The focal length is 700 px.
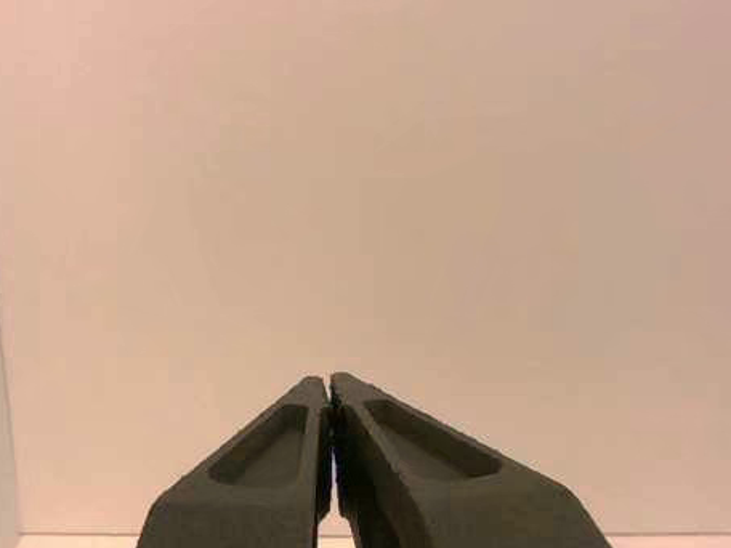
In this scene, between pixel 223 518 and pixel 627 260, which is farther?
pixel 627 260

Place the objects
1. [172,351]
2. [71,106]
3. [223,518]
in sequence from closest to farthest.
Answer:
[223,518]
[71,106]
[172,351]

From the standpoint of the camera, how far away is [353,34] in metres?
0.565

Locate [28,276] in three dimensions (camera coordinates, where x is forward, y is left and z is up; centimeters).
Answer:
(59.9, 30.7, -0.2)

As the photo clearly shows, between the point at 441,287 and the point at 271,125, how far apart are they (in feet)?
0.679

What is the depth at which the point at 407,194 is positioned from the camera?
60.6cm

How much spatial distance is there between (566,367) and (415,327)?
147 mm

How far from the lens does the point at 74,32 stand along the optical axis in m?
0.546

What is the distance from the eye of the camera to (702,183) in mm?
627

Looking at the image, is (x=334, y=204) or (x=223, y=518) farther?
(x=334, y=204)

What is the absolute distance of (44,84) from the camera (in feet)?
1.819

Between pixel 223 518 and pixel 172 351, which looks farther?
pixel 172 351

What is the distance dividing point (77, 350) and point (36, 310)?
0.174ft

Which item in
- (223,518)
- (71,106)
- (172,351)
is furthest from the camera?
(172,351)

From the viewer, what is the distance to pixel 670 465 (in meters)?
0.705

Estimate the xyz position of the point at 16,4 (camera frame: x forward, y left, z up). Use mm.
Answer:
(536, 284, 221)

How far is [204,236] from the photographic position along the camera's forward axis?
602mm

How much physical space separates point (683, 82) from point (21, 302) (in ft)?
1.975

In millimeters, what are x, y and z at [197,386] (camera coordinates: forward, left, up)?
(640, 159, -107)

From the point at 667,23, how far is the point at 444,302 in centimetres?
28.7

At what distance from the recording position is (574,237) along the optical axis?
0.631m

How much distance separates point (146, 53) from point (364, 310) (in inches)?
11.40

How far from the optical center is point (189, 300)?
24.29 inches
